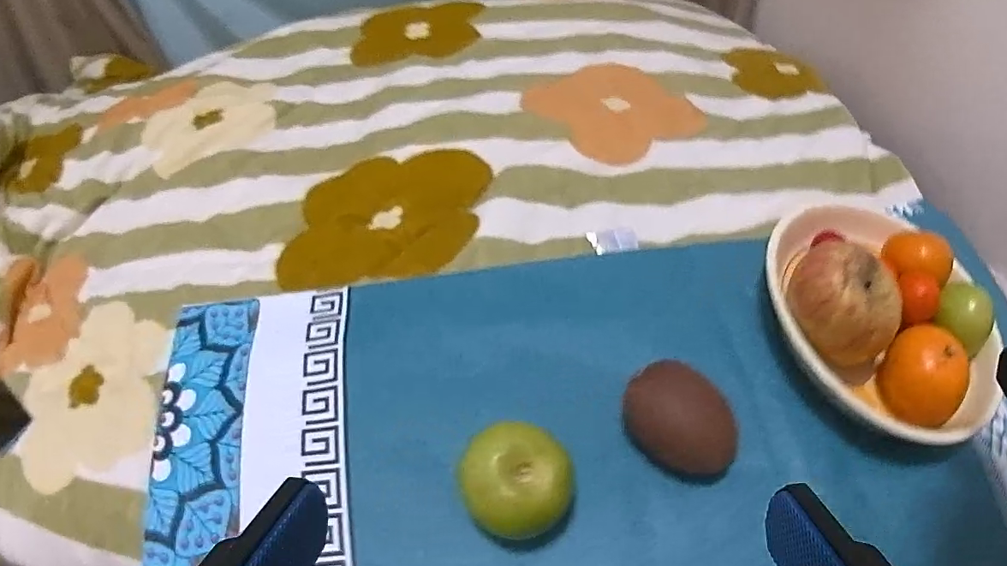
Is the pixel column number of the cream bowl at 820,372 higher than that of the image's centre column? yes
If the photo were flipped vertically, which side would the brown kiwi be on, right or left? right
Sliding the cream bowl at 820,372 straight sideways out of the frame, which way is the longer trip, right or left? left
After mirroring the image top-to-bottom, is the brown kiwi on the left or right side? right
